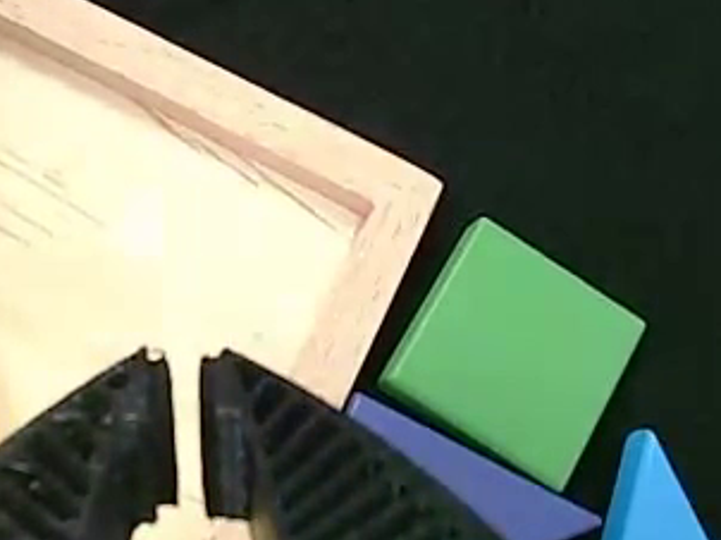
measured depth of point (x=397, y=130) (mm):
204
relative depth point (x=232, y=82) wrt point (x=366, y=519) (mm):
89
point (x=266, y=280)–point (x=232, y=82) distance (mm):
36
